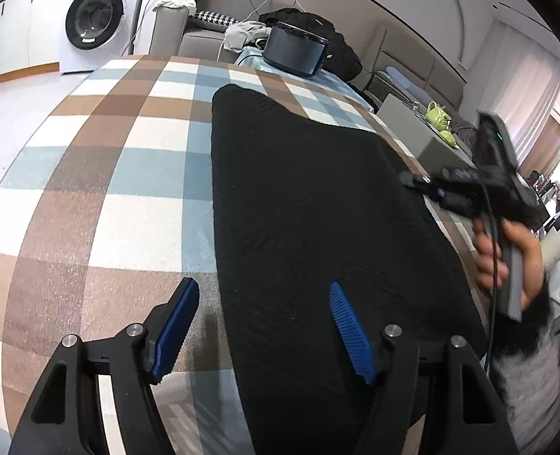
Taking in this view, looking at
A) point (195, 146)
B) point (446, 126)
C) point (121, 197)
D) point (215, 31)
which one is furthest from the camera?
point (215, 31)

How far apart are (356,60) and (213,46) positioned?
111.7cm

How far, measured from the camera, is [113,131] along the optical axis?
22.5cm

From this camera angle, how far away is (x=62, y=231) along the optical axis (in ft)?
0.45

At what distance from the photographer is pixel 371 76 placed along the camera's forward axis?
2.40 m

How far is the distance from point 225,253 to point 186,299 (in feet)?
0.24

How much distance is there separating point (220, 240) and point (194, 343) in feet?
0.26

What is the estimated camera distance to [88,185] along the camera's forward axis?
171 mm

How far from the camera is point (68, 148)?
0.18 metres

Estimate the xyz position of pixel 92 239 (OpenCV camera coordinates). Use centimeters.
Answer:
(-14.4, 1.1, 14.7)

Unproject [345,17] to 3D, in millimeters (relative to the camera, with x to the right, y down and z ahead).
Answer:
(806, -2373, 1914)

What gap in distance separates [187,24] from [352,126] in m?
1.87

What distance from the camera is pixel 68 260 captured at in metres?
0.13

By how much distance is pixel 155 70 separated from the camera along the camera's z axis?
0.37m

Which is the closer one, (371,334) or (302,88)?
(371,334)

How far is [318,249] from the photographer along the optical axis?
0.672 ft

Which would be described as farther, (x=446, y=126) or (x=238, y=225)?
(x=446, y=126)

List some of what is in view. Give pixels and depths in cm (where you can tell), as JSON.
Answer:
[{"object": "green teapot", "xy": [441, 117], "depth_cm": 86.8}, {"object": "washing machine", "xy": [95, 17]}, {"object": "dark basket", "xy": [296, 50], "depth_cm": 98.9}, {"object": "black knit garment", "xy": [310, 209], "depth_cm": 23.0}, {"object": "checked tablecloth", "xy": [114, 169], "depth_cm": 19.4}]
